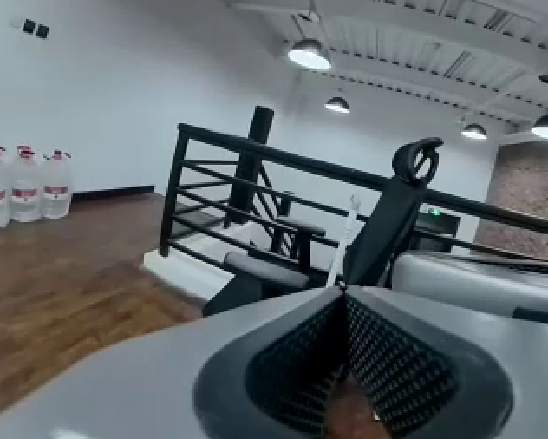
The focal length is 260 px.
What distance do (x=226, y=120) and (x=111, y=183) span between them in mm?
2081

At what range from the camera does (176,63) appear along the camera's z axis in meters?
2.769

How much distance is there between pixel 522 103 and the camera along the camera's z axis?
10.638 ft

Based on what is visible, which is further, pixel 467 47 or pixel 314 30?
pixel 314 30

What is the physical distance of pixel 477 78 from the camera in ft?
10.484

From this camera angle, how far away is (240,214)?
1583mm

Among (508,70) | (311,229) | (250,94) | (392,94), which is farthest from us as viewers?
(392,94)

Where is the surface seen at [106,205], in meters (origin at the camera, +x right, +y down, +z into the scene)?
(-1.741, -0.085, 2.642)

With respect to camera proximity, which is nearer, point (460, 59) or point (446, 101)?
point (460, 59)

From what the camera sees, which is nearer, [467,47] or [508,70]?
[467,47]

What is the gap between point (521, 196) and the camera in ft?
12.761

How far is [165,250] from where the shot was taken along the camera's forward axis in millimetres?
1845

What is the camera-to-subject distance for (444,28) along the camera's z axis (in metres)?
2.049

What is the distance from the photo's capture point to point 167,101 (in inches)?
116.26

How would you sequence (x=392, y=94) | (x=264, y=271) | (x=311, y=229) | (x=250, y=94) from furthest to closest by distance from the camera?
(x=392, y=94) → (x=250, y=94) → (x=311, y=229) → (x=264, y=271)

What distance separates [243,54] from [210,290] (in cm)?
364.2

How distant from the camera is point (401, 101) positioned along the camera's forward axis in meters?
5.151

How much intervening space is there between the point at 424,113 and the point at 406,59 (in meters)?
1.899

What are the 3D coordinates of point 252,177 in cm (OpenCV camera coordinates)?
(-21.9, -40.3, 259.0)

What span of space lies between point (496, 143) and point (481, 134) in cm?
141.8

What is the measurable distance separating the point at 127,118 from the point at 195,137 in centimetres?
157.5

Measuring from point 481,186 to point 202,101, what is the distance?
6.263m

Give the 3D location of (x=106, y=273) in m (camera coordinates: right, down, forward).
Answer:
(-1.090, 0.375, 1.675)
